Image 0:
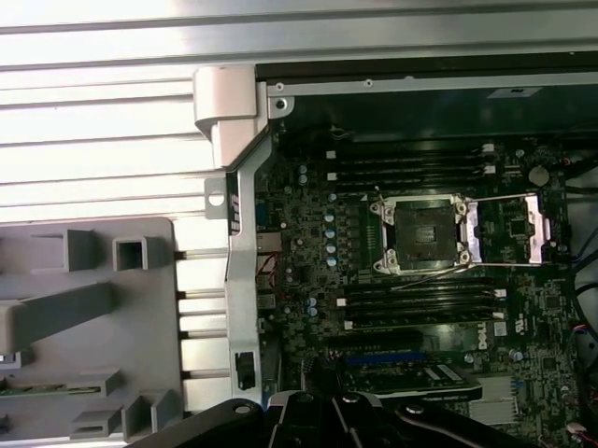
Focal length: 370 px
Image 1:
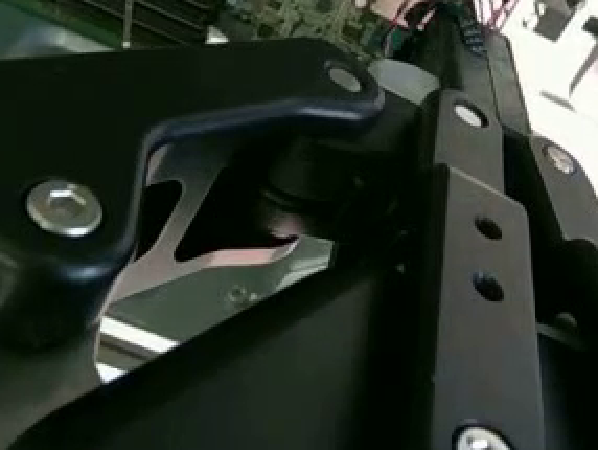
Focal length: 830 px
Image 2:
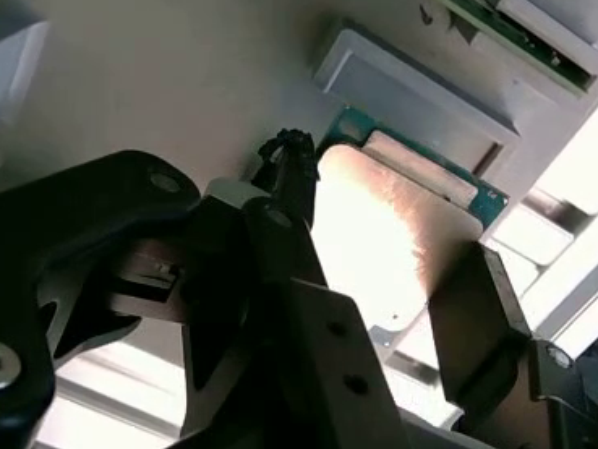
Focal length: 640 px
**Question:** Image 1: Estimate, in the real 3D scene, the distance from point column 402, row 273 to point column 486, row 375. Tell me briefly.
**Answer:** 2.1 centimeters

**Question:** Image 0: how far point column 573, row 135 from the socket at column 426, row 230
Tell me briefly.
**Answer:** About 17.6 centimeters, straight-line.

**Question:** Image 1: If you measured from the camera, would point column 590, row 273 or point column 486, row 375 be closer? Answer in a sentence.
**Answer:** Point column 486, row 375 is closest.

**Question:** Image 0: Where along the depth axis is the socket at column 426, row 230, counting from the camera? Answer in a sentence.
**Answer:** It's 35.2 centimeters away.

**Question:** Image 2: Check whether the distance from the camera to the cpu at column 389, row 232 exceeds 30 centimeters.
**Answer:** nope

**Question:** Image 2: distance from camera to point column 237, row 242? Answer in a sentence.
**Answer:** The depth is 11.6 centimeters.

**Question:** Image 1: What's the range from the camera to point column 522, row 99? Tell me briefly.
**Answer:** Somewhere near 13.9 centimeters.

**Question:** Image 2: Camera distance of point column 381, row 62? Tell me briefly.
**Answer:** Roughly 16.6 centimeters.

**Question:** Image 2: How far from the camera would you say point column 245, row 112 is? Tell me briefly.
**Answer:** Maybe 18.8 centimeters.

